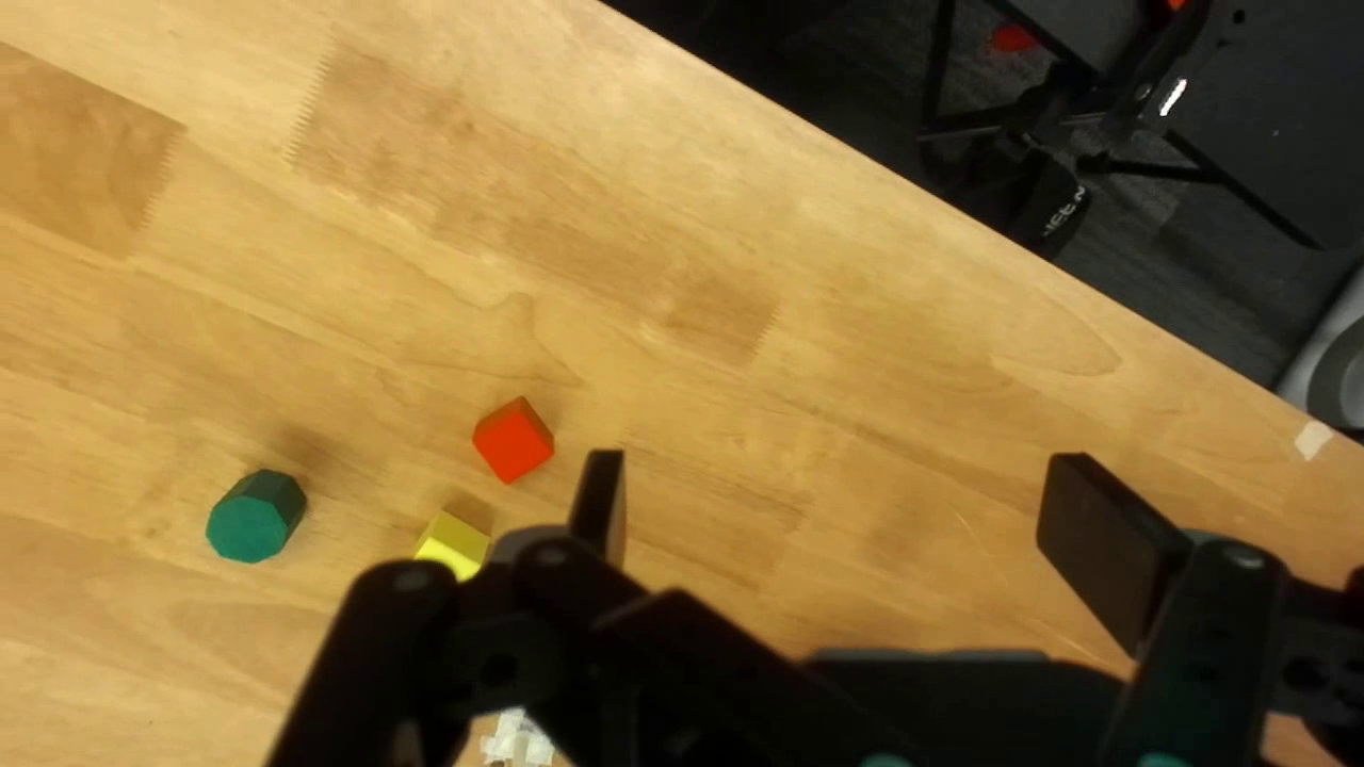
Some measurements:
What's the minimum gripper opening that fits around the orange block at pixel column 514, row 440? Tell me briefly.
Best guess: 3.7 centimeters.
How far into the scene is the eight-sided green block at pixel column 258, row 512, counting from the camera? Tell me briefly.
Roughly 40.2 centimeters.
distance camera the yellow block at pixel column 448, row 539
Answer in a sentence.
It's 44.1 centimeters away.
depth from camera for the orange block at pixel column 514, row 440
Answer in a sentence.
Its depth is about 42.5 centimeters.
